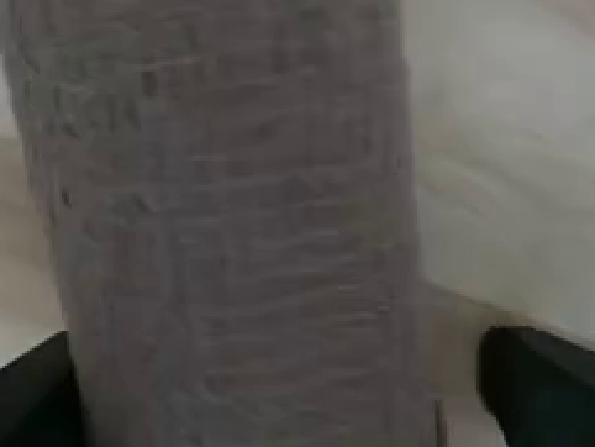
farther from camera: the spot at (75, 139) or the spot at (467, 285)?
spot at (467, 285)

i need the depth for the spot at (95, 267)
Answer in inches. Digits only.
3.2

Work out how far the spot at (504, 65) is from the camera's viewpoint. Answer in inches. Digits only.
3.9

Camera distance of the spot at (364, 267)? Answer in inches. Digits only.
3.4

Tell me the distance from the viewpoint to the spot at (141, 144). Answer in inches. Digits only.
3.1

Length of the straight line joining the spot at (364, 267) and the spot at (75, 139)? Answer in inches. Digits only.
1.3

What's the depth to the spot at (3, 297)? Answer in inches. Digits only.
4.5

